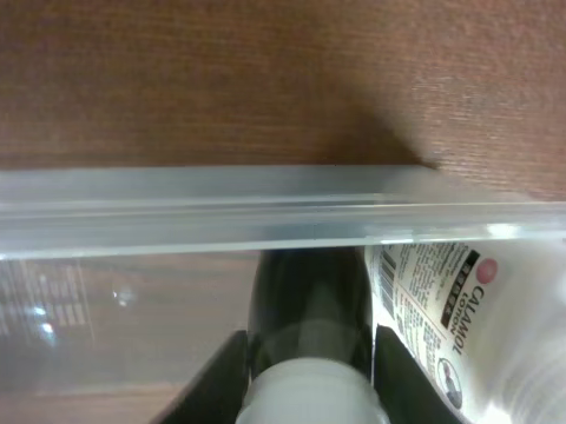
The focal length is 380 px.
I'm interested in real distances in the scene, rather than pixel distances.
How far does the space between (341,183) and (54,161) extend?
0.120 m

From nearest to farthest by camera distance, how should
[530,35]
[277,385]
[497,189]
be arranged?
[277,385] < [530,35] < [497,189]

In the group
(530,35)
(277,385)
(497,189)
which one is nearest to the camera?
(277,385)

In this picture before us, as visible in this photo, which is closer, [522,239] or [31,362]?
[522,239]

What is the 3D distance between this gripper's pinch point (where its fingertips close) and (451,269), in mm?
50

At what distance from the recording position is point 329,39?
0.153 metres

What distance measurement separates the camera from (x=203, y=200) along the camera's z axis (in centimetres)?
16.5

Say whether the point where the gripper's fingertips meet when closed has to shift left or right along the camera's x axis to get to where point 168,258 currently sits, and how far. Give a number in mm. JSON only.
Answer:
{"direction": "left", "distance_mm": 55}

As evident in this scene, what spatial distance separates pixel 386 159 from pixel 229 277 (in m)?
0.091

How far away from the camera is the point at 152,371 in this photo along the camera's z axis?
0.196 m

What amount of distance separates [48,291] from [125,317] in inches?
1.40

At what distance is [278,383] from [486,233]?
0.051m

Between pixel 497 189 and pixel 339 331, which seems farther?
pixel 497 189

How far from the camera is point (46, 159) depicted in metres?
0.160

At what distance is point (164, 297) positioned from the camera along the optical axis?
183 mm

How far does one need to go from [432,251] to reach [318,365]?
64mm

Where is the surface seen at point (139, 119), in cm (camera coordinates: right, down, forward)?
(-5.8, -3.8, 15.8)

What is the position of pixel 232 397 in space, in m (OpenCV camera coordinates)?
(-0.009, 0.033, 0.067)

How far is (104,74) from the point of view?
15.1 centimetres

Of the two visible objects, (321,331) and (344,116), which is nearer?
(321,331)

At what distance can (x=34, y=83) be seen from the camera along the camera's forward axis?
0.150 meters

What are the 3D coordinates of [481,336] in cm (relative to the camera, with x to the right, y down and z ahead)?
(4.8, 3.0, 9.0)

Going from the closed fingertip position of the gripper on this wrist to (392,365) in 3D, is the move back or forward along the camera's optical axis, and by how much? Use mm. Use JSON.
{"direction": "back", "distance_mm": 22}

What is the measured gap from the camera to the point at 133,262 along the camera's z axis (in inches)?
6.93

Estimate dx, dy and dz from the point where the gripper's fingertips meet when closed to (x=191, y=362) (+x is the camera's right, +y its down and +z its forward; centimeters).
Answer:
(-4.9, 4.2, 10.1)

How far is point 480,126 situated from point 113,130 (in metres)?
0.159

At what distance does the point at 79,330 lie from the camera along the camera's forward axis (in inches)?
7.28
